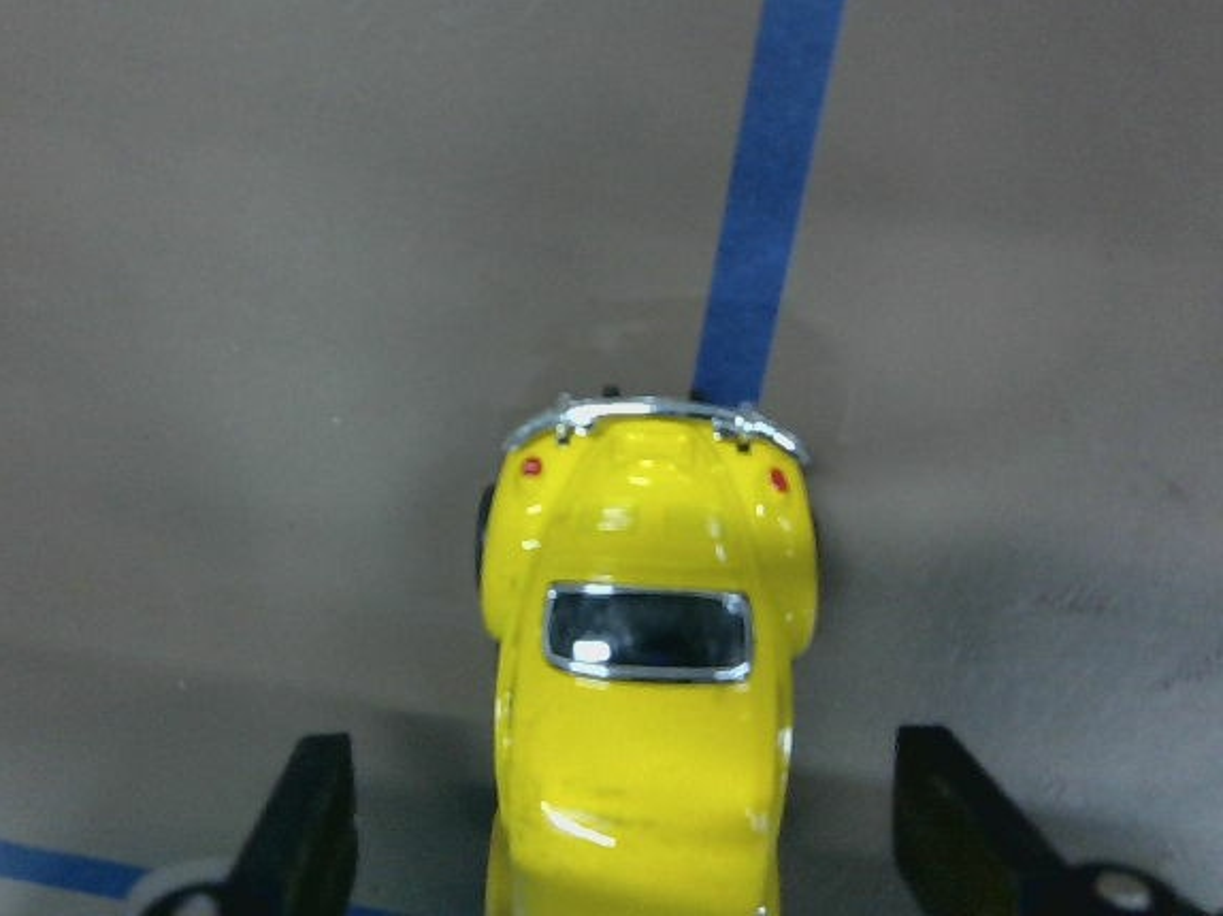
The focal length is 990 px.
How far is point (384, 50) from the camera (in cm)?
13.3
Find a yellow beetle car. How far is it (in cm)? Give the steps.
Position in the image: (648, 559)
Edges: (499, 656), (793, 656)
Span in the image = 793 - 499 = 294 px
Real span ≈ 3.9 cm
Distance from the camera = focal length × real span / span in the image = 990 × 3.9 / 294 = 13.1 cm
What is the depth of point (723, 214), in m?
0.14
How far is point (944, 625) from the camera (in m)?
0.16
